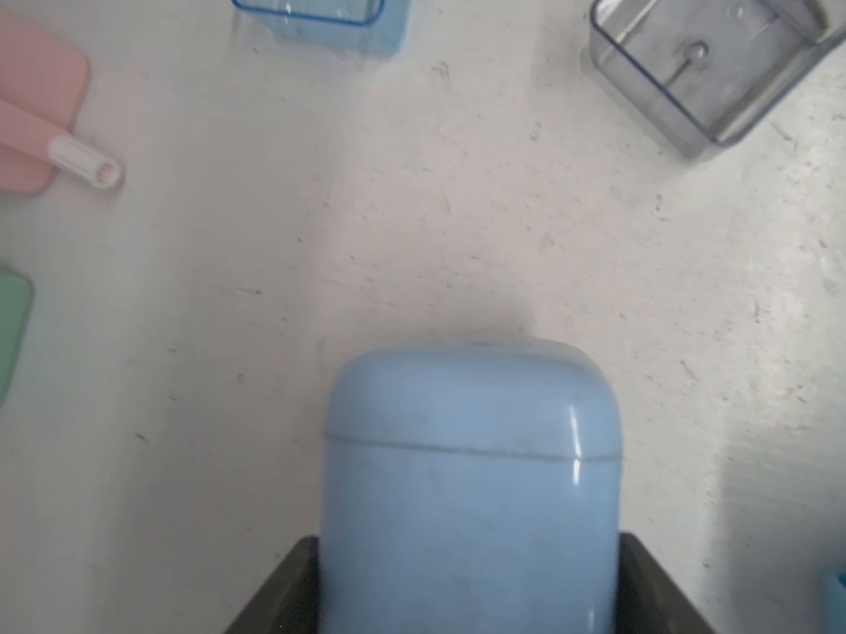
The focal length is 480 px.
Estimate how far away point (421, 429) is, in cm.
7.5
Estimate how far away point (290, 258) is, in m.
0.170
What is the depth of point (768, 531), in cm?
14.1
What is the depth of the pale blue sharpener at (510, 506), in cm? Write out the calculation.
True span ≈ 4.8 cm
Edges: (321, 506), (618, 506)
Span in pixels = 618 − 321 = 297 px
Distance from the camera = focal length × true span / span in pixels = 480 × 4.8 / 297 = 7.8 cm
